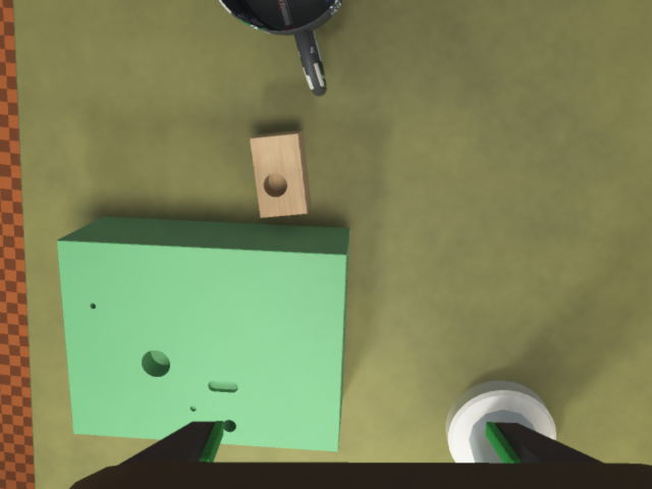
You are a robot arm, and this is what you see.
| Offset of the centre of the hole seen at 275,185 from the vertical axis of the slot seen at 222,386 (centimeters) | 14.8 |
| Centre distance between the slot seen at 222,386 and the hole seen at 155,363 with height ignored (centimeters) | 5.2 |
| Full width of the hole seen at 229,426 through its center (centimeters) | 1.1 |
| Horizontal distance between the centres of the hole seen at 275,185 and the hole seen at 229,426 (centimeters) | 17.9 |
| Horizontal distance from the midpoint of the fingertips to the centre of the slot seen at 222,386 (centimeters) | 16.3 |
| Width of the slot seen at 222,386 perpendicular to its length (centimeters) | 0.9 |
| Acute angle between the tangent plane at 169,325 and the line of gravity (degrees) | 90 |
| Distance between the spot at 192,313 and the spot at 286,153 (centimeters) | 13.5 |
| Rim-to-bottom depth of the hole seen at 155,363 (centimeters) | 2.0 |
